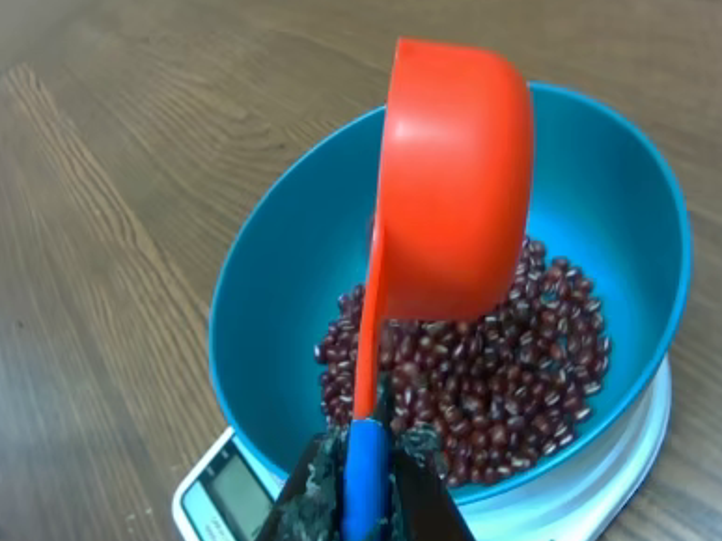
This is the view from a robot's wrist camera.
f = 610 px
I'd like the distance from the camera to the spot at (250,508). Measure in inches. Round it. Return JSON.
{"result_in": 11}
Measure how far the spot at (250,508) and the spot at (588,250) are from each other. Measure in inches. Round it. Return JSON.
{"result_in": 7}
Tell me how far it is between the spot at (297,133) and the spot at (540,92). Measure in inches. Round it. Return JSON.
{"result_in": 10}
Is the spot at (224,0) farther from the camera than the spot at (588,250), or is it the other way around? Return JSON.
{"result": "spot at (224,0)"}
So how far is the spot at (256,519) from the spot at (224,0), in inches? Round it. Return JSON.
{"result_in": 23}
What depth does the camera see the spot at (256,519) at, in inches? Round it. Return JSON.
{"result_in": 11}
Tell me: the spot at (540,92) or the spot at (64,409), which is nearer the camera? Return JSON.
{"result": "spot at (540,92)"}
